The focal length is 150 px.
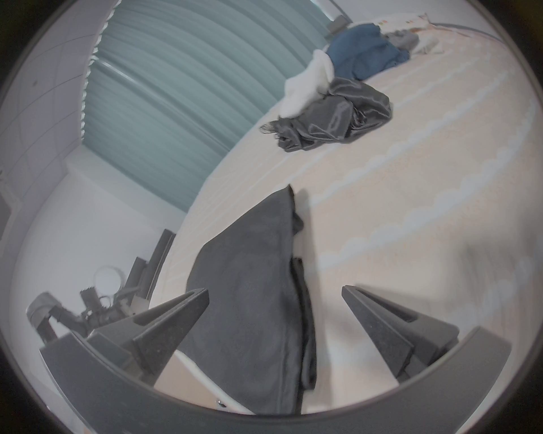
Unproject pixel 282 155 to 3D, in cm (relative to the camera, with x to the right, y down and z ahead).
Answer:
(2.5, -13.9, 31.3)

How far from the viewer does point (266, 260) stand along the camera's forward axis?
0.15 m

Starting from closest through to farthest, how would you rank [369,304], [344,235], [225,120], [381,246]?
[369,304] → [381,246] → [344,235] → [225,120]

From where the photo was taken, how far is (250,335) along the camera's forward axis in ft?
0.38

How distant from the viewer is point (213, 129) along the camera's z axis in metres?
1.44

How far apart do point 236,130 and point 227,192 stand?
131.7 cm

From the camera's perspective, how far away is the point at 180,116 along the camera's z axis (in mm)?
1278

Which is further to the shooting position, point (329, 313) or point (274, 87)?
point (274, 87)

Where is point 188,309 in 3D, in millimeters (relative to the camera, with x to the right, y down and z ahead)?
(-46, 51, 66)

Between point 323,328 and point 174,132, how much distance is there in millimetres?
2115

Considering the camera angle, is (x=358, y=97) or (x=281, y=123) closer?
(x=358, y=97)

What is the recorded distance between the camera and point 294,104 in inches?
9.81

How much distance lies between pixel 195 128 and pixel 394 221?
1926 mm

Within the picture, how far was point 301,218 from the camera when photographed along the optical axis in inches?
6.86

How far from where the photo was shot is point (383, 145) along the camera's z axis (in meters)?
0.13

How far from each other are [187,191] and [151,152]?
0.82 m

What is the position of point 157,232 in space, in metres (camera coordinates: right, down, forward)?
(-1.935, 0.257, 2.119)

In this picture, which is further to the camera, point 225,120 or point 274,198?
point 225,120

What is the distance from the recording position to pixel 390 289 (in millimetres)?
75

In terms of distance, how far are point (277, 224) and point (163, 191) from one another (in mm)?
2756

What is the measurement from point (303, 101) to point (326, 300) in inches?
12.63

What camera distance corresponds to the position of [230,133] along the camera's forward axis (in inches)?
58.09

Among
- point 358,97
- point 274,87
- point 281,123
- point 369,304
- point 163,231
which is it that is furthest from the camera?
point 163,231
